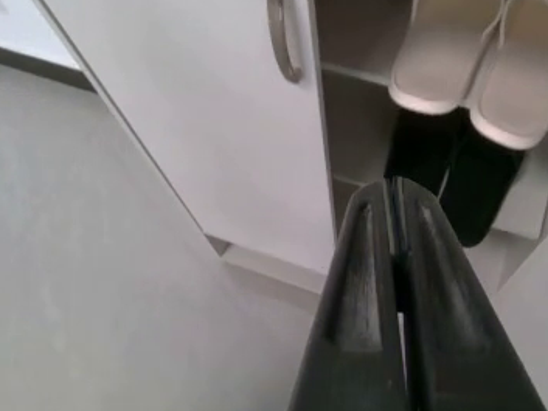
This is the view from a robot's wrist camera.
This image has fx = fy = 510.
For the surface at (73, 380) versus the surface at (478, 216), the deeper object is the surface at (73, 380).
Given the surface at (194, 267) and the surface at (458, 200), the farther one from the lens is the surface at (194, 267).
The surface at (242, 289) sits 108.5 centimeters from the camera.
The estimated depth of the surface at (202, 269) from the camera is 112.8 centimeters.
As far as I can tell, the surface at (107, 394) is 108.0 centimeters from the camera.
